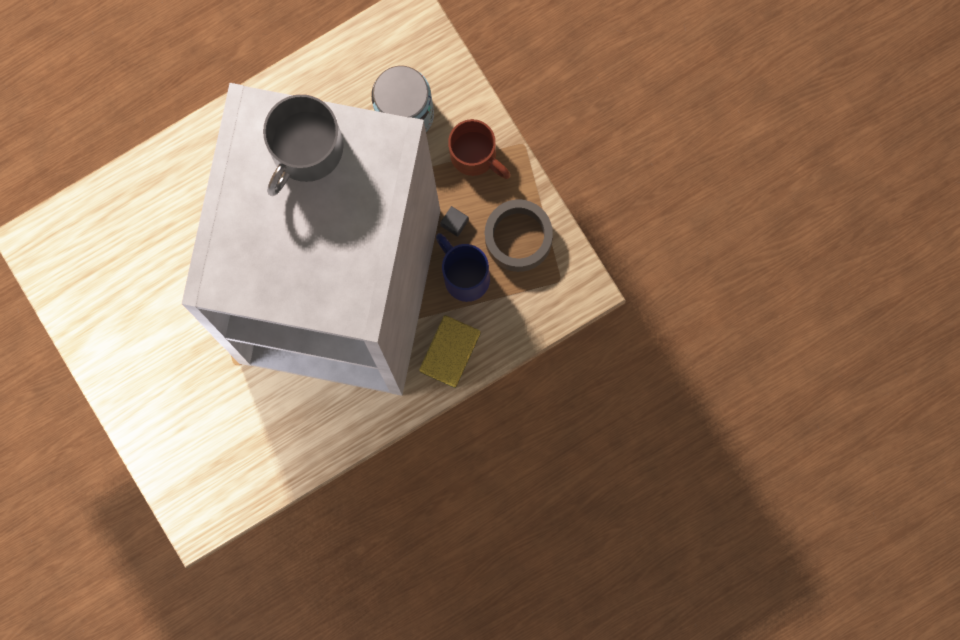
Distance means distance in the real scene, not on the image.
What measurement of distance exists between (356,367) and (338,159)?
2.052 feet

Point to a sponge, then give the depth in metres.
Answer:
[450,351], 3.484 metres

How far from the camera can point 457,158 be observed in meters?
3.471

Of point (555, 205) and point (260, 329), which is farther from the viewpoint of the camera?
point (555, 205)

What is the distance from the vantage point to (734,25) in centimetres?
423.2

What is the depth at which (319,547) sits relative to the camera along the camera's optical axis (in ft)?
13.500

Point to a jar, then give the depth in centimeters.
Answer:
(403, 94), 342.0 centimeters

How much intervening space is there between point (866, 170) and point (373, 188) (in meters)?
1.503

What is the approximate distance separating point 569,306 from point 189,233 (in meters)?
0.577

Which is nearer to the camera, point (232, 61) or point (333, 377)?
point (333, 377)

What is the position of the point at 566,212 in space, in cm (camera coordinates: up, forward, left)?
(16.0, 353.4, -12.9)

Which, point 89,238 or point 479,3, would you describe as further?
point 479,3

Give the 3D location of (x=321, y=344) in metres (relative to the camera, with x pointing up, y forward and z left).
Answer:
(-0.033, 3.199, 0.214)

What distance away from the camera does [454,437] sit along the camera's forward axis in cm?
413.7

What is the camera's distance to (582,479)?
412.3 centimetres

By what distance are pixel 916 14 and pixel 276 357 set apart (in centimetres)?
143.6

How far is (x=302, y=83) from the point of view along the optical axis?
140.52 inches

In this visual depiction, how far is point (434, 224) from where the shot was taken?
3.472m

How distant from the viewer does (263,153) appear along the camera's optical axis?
9.645ft
